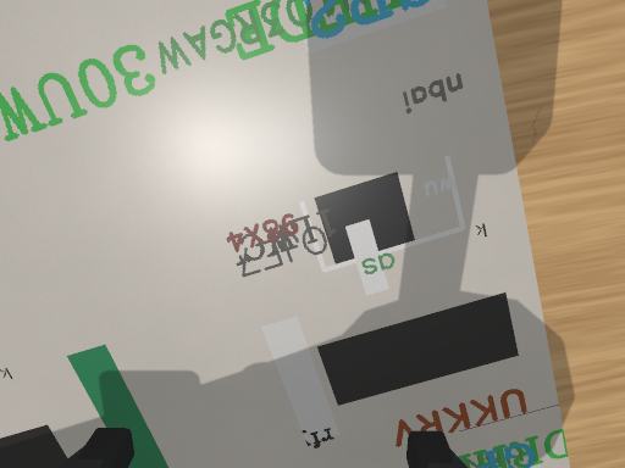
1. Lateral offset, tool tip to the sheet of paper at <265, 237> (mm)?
left 1 mm
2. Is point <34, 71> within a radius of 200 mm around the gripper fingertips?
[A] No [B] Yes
[B] Yes
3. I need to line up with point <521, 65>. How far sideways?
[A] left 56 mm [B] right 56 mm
[B] right 56 mm
